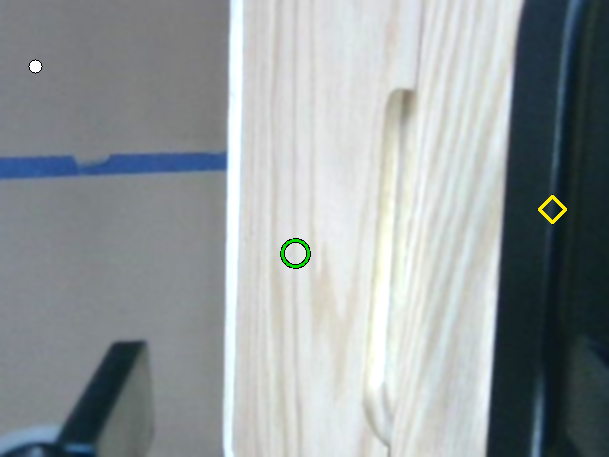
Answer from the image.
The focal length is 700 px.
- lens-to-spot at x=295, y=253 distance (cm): 29.7
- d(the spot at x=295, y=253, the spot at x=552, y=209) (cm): 17.3
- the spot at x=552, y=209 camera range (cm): 13.2
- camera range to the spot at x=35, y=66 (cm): 31.0
